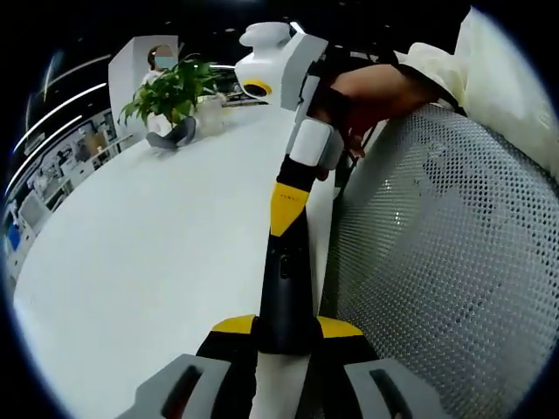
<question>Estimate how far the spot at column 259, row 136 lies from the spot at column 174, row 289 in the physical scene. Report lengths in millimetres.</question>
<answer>454 millimetres</answer>
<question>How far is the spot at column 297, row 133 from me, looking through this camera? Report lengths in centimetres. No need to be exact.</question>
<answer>11 centimetres</answer>
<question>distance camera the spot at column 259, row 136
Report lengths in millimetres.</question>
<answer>473 millimetres</answer>
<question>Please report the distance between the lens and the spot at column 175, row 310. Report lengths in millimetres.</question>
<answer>125 millimetres</answer>
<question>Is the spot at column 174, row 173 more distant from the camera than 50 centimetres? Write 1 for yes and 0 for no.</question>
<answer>0</answer>
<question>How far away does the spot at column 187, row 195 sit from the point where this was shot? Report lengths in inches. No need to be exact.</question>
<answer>10 inches</answer>
